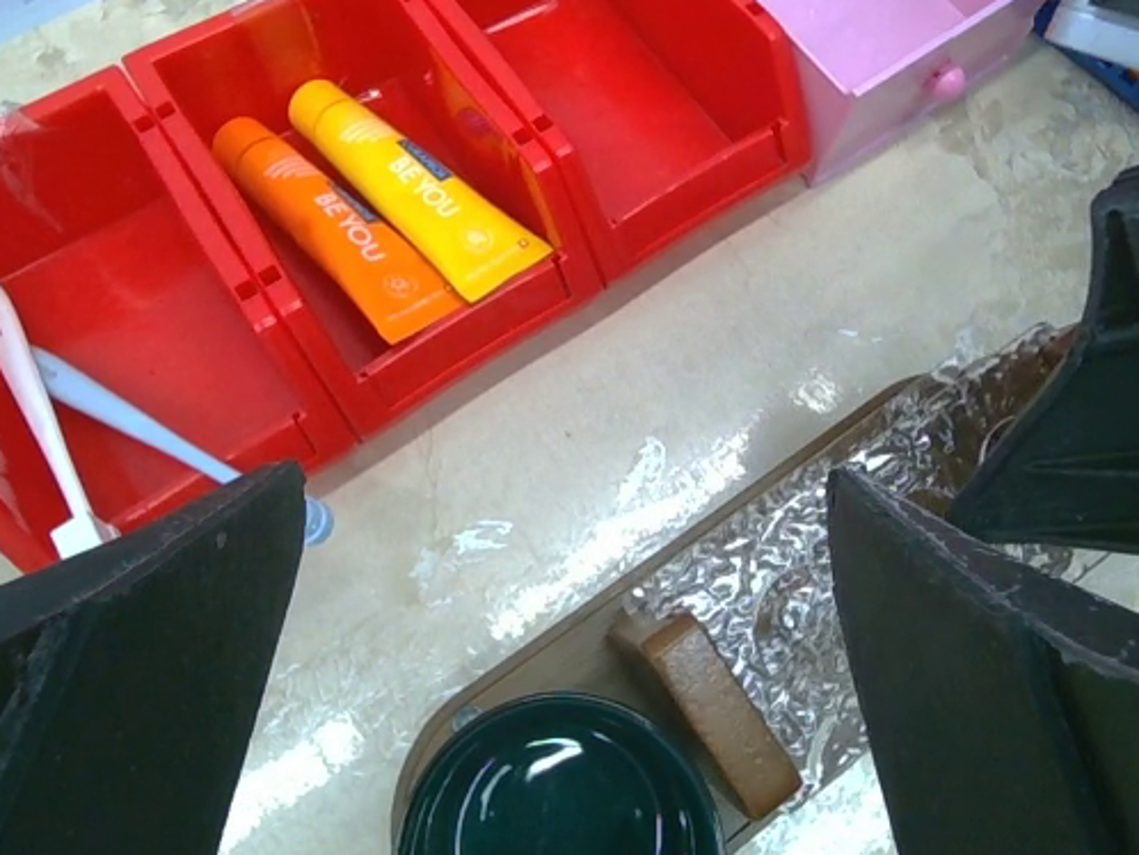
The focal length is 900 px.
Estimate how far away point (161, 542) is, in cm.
10.5
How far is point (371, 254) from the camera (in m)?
0.375
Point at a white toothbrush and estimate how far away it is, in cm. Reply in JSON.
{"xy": [40, 417], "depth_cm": 34.8}
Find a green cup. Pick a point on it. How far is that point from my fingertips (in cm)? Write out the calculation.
Where the fingertips would meet: at (562, 490), depth ≈ 14.8 cm
Green cup: at (559, 787), depth ≈ 29.9 cm
Ahead = object depth - fingertip depth = 29.9 - 14.8 = 15.1 cm
Right of the fingertips ≈ -1.0 cm
Down from the fingertips ≈ 12.6 cm
Straight-line distance = √(ahead² + right² + down²) = √(15.1² + (-1.0)² + 12.6²) = 19.7 cm
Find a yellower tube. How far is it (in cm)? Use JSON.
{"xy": [476, 245], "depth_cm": 37.9}
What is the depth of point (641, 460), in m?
0.392
